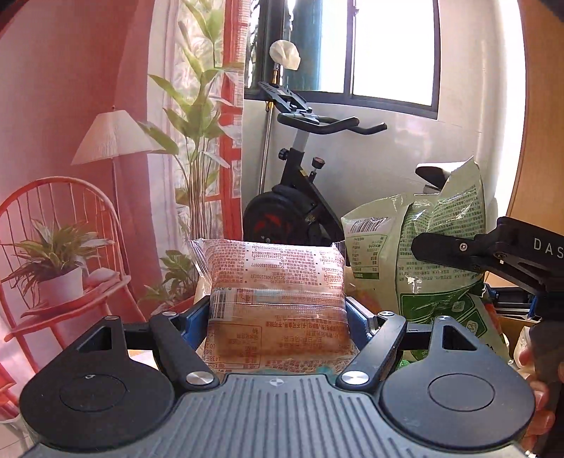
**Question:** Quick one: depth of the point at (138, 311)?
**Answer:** 74.8 centimetres

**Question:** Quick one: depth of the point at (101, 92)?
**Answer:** 45.4 centimetres

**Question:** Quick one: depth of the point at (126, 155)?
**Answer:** 57.8 centimetres

